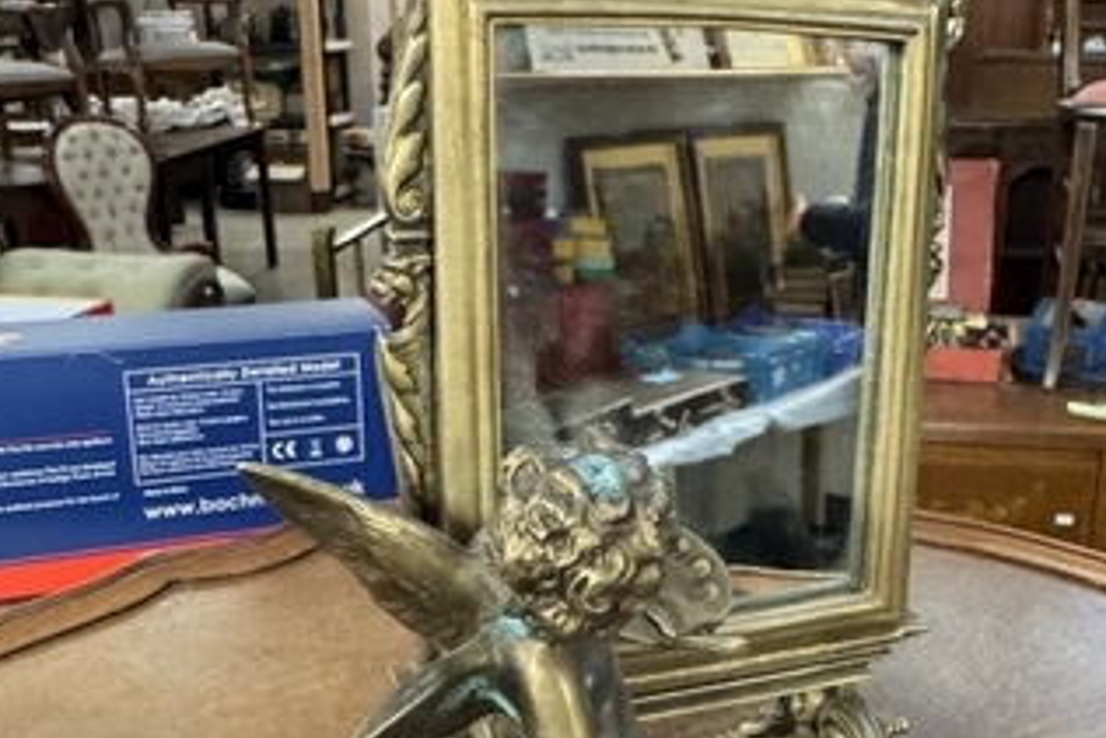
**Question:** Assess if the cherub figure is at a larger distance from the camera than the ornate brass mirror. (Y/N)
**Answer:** N.

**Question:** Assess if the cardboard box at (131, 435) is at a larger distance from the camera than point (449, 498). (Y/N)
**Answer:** Y.

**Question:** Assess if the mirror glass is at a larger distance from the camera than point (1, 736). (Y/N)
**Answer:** N.

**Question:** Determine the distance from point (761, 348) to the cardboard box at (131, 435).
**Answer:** Looks like 34.8 cm.

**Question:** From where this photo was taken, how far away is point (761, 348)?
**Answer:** Roughly 48.5 cm from the viewpoint.

